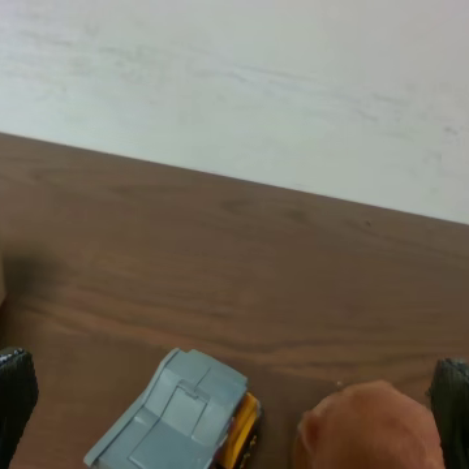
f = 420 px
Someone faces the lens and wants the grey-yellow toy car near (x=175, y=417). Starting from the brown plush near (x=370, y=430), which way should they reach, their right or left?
right
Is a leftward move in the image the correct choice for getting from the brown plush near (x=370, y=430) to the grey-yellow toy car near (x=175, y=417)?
yes
